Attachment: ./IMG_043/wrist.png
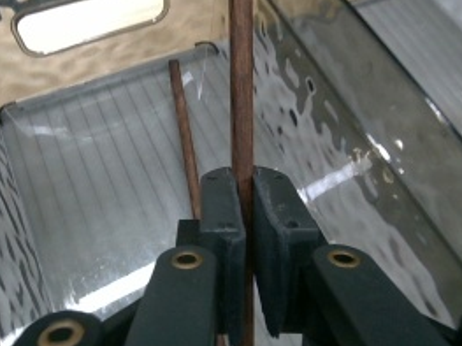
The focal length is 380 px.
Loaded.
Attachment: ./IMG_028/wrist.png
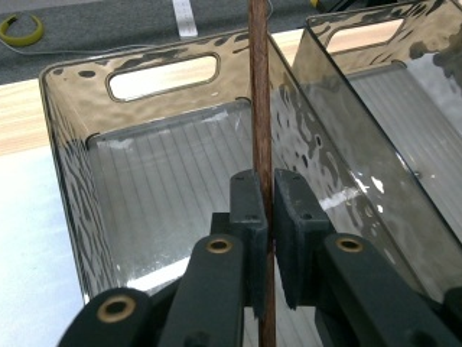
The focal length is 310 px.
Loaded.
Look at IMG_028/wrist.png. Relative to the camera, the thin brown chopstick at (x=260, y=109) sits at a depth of 10 centimetres.
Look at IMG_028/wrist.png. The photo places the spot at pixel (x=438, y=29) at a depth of 29 centimetres.
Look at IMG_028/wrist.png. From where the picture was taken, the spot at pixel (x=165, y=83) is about 25 centimetres away.
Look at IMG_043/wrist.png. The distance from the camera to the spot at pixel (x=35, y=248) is 19 centimetres.
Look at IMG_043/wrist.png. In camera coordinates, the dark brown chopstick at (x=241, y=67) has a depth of 9 centimetres.
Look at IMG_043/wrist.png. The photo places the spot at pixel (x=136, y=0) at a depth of 21 centimetres.
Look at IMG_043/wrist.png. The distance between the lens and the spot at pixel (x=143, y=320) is 6 centimetres.
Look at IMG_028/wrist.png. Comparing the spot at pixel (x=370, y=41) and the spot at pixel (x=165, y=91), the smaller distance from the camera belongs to the spot at pixel (x=165, y=91).
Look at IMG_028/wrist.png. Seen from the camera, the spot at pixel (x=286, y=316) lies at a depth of 21 centimetres.
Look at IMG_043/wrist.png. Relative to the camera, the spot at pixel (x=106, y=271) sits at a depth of 19 centimetres.
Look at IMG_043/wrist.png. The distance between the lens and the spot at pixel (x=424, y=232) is 15 centimetres.
